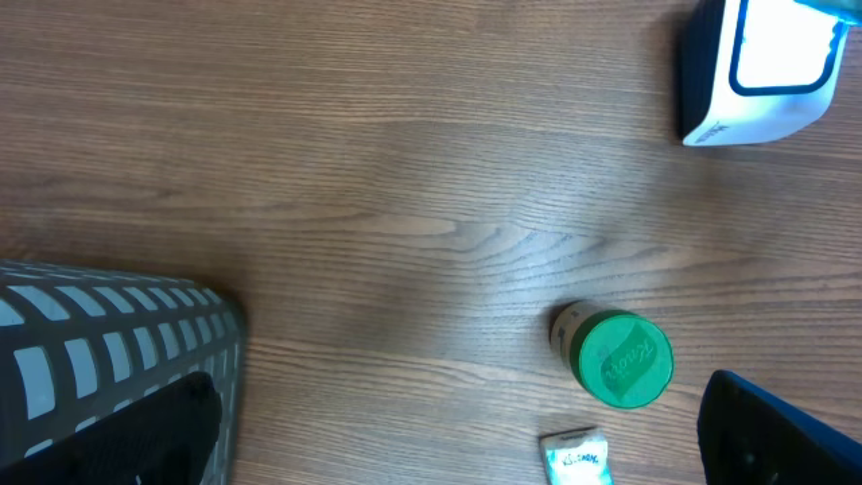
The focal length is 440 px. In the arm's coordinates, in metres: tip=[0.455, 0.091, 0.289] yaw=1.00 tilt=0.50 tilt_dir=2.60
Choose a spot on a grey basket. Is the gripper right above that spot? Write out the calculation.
Grey basket: pixel (109, 332)
Going straight down, the gripper lands at: (436, 296)
Gap right in the picture ≈ -0.150 m
Gap up in the picture ≈ -0.004 m
Picture right, in the arm's axes = (cos(yaw), sin(yaw)) = (cos(1.00), sin(1.00)) = (0.540, 0.841)
Picture up, in the arm's axes = (-sin(yaw), cos(yaw)) = (-0.841, 0.540)
Move = gap right × picture right + gap up × picture up = -0.150 × (0.540, 0.841) + (-0.004) × (-0.841, 0.540) = (-0.078, -0.128) m
Target = tip + move = (0.455, 0.091) + (-0.078, -0.128) = (0.377, -0.037) m
Length of the move = √((-0.078)² + (-0.128)²) = 0.150 m
Lined up (within 0.02 m)? 0.150 ≥ 0.02, so no
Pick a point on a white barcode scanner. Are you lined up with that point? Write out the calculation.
White barcode scanner: pixel (761, 49)
Going straight down, the gripper lands at: (436, 296)
Gap right in the picture ≈ 0.232 m
Gap up in the picture ≈ 0.183 m
Picture right, in the arm's axes = (cos(yaw), sin(yaw)) = (cos(1.00), sin(1.00)) = (0.540, 0.841)
Picture up, in the arm's axes = (-sin(yaw), cos(yaw)) = (-0.841, 0.540)
Move = gap right × picture right + gap up × picture up = 0.232 × (0.540, 0.841) + 0.183 × (-0.841, 0.540) = (-0.029, 0.294) m
Target = tip + move = (0.455, 0.091) + (-0.029, 0.294) = (0.426, 0.385) m
Length of the move = √((-0.029)² + 0.294²) = 0.295 m
Lined up (within 0.02 m)? 0.295 ≥ 0.02, so no
